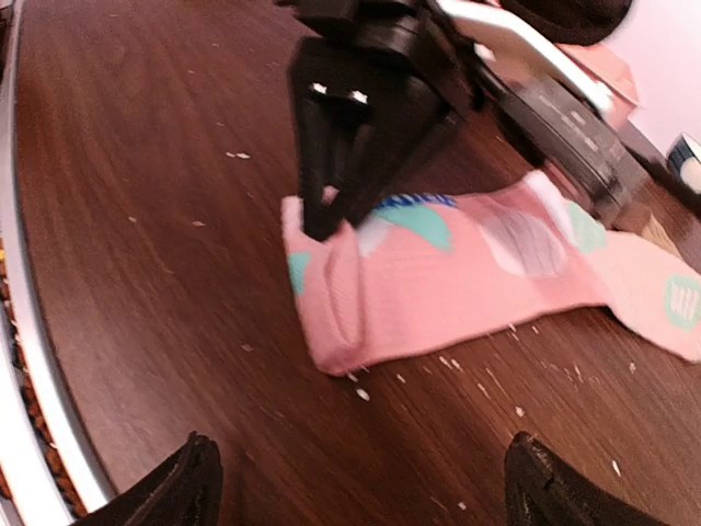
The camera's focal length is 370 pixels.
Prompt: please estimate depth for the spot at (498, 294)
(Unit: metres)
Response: Close to 0.176 metres.

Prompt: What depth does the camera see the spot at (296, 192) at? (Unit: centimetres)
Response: It's roughly 18.8 centimetres from the lens.

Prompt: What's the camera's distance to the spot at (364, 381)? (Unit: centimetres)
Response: Maybe 14.4 centimetres.

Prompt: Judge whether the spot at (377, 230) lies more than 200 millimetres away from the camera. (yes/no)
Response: No.

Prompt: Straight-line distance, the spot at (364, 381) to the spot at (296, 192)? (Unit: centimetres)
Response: Looks like 10.1 centimetres.

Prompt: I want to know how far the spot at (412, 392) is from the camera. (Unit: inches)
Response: Estimated at 5.8 inches.

